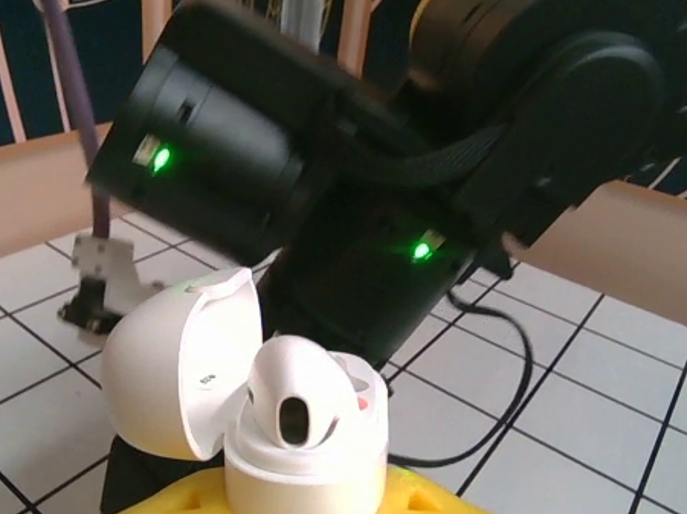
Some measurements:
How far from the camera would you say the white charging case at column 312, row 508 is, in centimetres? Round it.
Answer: ~7 centimetres
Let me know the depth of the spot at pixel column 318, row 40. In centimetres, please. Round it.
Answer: ~89 centimetres
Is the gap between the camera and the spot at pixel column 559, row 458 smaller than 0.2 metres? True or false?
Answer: false
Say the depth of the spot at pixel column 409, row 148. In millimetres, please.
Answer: ~172 millimetres
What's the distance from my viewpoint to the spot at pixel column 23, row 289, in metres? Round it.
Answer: ~0.56 metres
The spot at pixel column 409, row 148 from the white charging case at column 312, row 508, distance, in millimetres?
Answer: ~121 millimetres
